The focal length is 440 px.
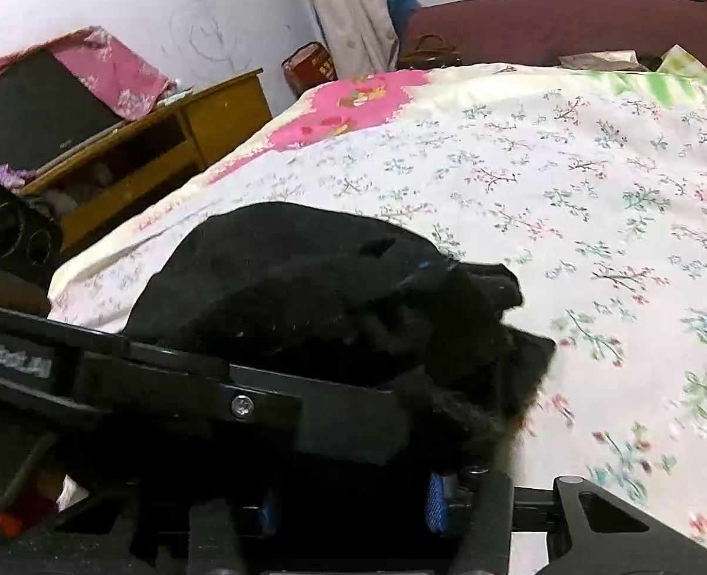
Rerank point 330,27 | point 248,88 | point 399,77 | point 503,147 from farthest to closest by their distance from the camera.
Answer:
point 330,27
point 248,88
point 399,77
point 503,147

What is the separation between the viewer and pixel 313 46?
2071 mm

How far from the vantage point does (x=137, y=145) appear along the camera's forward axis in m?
1.161

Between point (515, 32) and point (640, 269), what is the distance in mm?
1947

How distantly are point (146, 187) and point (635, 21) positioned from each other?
6.746 ft

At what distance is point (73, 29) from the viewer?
1183 millimetres

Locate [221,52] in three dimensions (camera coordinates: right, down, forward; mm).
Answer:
(-598, -1104, 1768)

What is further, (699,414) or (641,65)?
(641,65)

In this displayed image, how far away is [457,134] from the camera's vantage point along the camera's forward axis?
0.565 m

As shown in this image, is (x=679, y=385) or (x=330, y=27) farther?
(x=330, y=27)

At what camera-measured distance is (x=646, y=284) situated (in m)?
0.250

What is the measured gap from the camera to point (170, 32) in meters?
1.539

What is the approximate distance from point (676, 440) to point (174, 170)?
1263 millimetres

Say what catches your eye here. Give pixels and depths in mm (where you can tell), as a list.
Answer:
- pants (324,297)
- TV (35,107): 1029 mm
- wooden cabinet (153,149): 1182 mm

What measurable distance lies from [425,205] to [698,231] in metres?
0.257

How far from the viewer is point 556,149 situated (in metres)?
0.463

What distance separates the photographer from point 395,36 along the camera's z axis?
195.6 centimetres

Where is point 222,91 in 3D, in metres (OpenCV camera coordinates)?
(-0.403, -0.627, 1.246)
